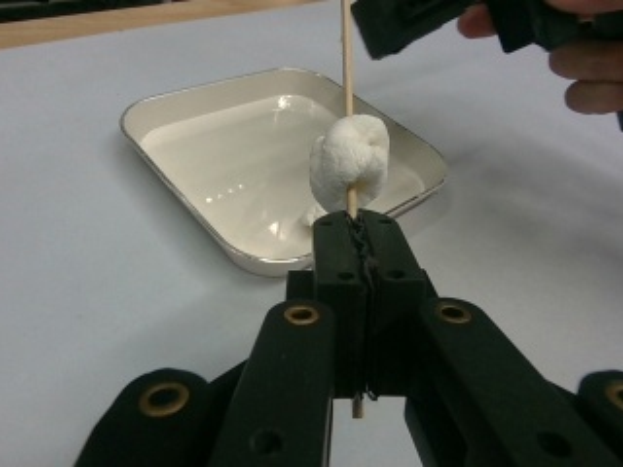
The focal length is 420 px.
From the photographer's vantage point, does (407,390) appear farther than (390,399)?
No

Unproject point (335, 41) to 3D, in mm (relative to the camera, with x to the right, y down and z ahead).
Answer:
(23, -185, 406)

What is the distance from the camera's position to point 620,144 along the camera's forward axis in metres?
0.343

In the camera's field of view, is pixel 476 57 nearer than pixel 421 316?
No

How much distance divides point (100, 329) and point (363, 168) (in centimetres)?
12.2

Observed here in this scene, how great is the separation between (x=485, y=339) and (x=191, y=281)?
0.148 metres

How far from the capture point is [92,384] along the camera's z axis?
0.152 m

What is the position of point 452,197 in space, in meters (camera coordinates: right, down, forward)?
(0.087, -0.022, 0.261)

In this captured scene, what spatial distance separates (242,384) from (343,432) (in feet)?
0.364

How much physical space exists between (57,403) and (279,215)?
5.01 inches

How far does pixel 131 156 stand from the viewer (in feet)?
0.800

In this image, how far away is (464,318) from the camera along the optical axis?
7.3 cm

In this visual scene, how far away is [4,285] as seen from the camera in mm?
175

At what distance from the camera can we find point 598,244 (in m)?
0.251

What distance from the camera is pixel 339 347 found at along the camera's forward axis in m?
0.080

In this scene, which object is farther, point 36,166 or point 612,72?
point 36,166

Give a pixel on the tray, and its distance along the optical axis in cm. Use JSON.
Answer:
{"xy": [193, 107], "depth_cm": 27.3}

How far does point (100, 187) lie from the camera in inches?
8.76
